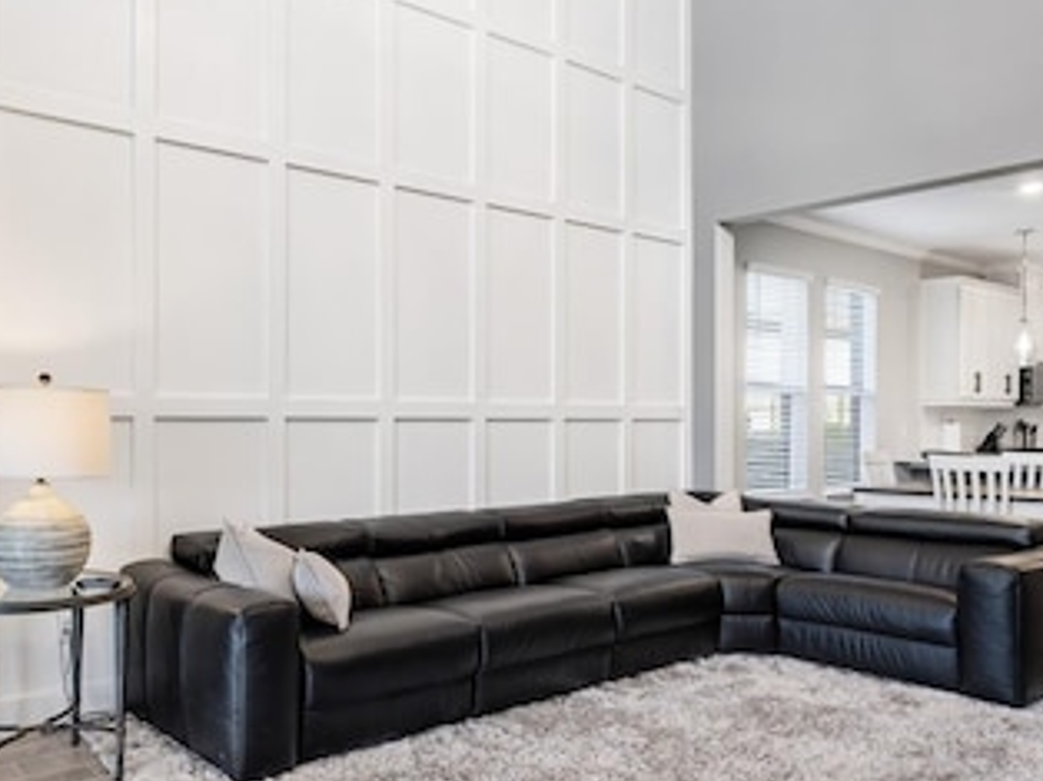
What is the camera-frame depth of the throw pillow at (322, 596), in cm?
341.4
